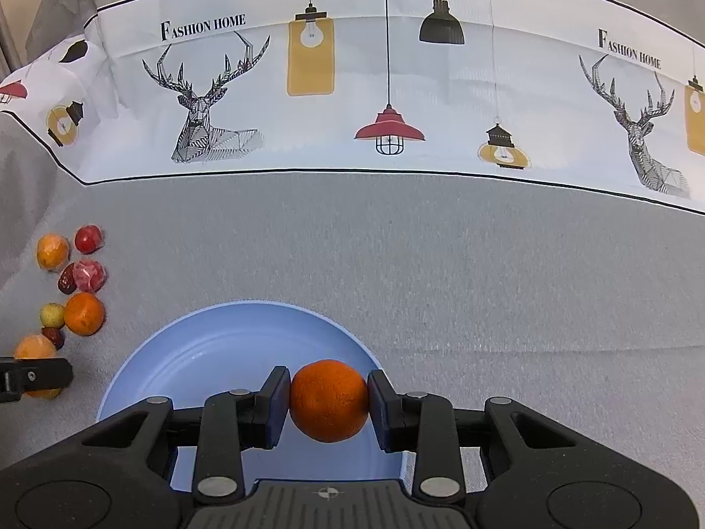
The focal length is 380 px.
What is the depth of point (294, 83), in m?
0.428
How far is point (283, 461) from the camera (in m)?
0.212
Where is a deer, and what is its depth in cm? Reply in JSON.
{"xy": [202, 142], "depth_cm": 44.0}
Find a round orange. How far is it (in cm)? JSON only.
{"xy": [328, 393], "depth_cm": 13.1}
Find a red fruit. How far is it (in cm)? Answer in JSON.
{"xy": [90, 236], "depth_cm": 33.1}
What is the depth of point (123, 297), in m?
0.305
